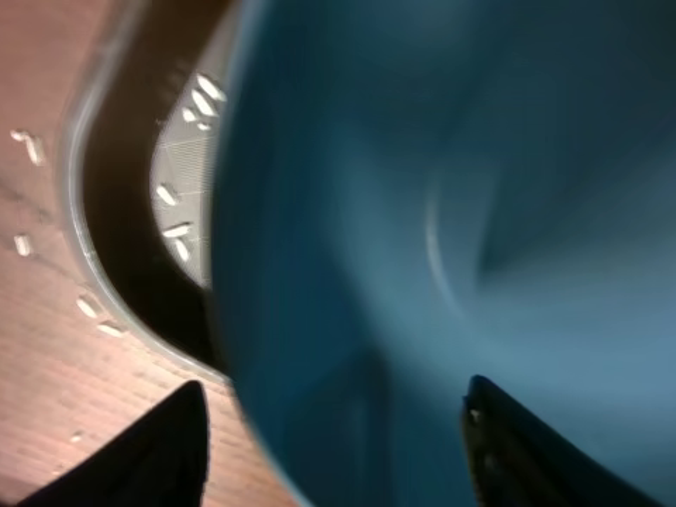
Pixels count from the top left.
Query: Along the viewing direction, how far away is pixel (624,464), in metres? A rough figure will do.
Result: I'd estimate 0.14 metres.
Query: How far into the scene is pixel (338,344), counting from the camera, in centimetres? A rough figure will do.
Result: It's roughly 11 centimetres from the lens.
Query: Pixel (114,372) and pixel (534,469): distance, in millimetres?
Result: Estimated: 123 millimetres.
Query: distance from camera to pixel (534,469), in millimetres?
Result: Maybe 65 millimetres.
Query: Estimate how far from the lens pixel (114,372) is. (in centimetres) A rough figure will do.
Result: Maybe 14 centimetres.
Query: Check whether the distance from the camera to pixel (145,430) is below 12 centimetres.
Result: yes
